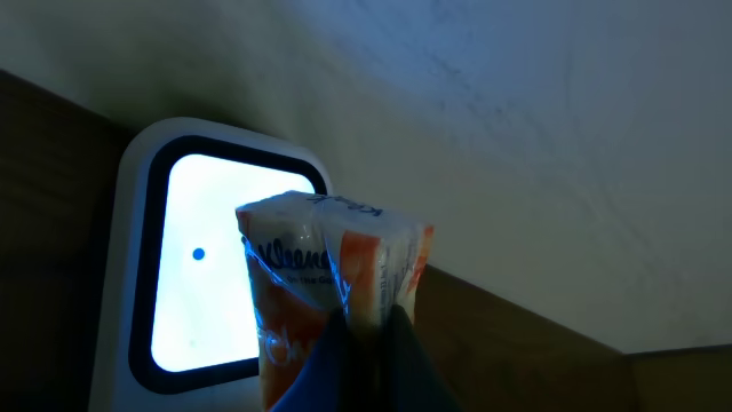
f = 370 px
The nearer to the camera, of the spot at pixel 666,161 and the spot at pixel 220,317, is the spot at pixel 220,317.
The spot at pixel 34,266 is at a depth of 0.159m.
As far as I can tell, the spot at pixel 483,156 is 0.213m from the camera.
The depth of the spot at pixel 270,174 is 0.151m.
The distance from the camera to the spot at pixel 36,386 is 0.146m.
The vector from the spot at pixel 270,174 to the spot at pixel 36,386 has a length of 0.125m.
The picture puts the spot at pixel 622,363 at a depth of 0.610m.
